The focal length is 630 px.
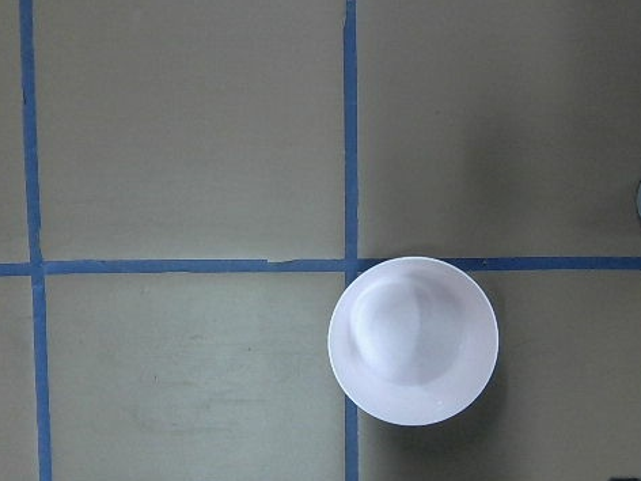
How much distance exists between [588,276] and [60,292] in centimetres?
40.6

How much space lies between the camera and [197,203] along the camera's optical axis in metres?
0.489

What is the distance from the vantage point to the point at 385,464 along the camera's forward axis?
0.484m

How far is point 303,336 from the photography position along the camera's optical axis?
48.6 cm

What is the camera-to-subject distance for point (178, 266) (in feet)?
1.611

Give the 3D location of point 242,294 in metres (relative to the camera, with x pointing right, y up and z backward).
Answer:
(-0.060, -0.041, -0.489)

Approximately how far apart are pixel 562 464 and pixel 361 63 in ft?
1.133

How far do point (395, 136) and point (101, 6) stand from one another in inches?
9.44

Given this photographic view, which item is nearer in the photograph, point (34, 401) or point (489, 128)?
point (489, 128)

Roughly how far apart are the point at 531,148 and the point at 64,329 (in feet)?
1.260

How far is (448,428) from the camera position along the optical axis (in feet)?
1.575

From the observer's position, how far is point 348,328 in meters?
0.477

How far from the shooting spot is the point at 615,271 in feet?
1.535

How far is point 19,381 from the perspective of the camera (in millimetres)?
502

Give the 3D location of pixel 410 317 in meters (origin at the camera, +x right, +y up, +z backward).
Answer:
(0.069, -0.059, -0.477)

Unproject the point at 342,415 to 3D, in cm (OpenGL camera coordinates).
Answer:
(1.7, -13.6, -48.6)

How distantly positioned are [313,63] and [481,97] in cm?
12.9

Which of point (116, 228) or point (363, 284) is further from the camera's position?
point (116, 228)

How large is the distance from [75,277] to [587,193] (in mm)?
397

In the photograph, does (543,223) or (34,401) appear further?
(34,401)

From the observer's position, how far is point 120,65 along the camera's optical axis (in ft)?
1.605
